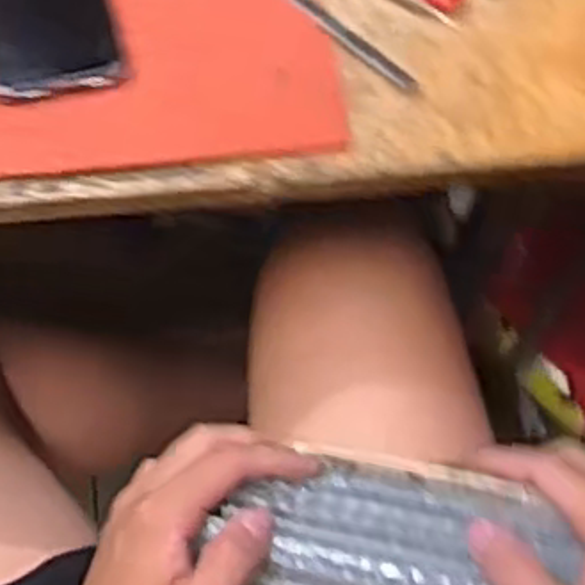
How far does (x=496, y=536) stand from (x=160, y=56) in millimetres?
296

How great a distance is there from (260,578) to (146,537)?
5.5 centimetres

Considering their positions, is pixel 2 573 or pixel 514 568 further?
pixel 2 573

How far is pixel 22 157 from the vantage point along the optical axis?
1.872 ft

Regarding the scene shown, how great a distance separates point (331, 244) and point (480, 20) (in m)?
0.154

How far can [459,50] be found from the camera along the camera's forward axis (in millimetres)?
625

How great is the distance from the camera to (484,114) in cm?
61.1

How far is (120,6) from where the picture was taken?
61.3 cm

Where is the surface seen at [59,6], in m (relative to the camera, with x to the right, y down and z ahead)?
(-0.126, -0.155, 0.609)

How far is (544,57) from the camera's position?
2.074 ft

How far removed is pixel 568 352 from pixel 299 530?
704mm

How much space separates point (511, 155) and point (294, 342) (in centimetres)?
16.9

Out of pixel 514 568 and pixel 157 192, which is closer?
pixel 514 568

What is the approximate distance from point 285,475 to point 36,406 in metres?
0.382

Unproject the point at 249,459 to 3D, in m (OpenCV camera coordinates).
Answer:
(-0.020, 0.077, 0.516)

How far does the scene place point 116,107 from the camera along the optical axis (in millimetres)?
587

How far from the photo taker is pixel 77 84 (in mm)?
591

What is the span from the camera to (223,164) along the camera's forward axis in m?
0.581

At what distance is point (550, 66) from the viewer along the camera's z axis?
2.067 feet

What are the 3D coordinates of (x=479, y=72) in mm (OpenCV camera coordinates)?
(95, -115, 619)
